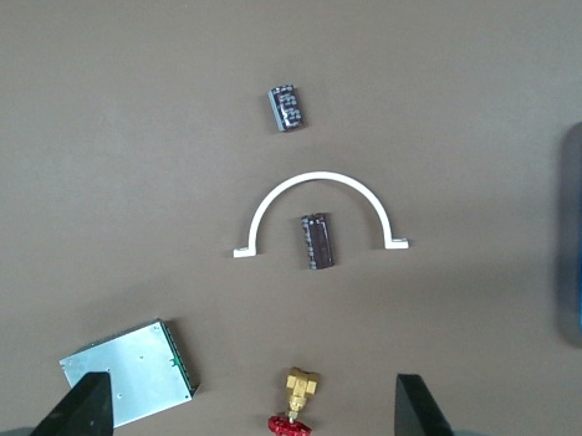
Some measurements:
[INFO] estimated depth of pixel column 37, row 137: 56.8cm
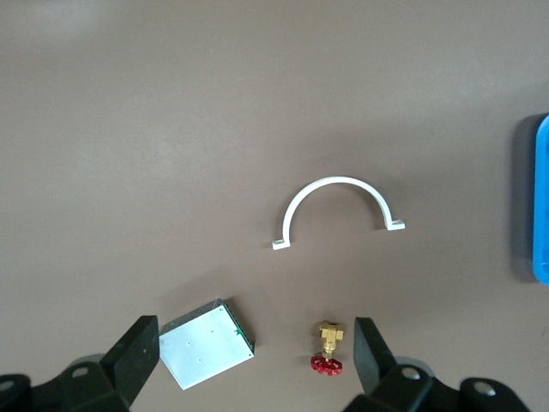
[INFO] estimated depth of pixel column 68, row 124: 47.8cm
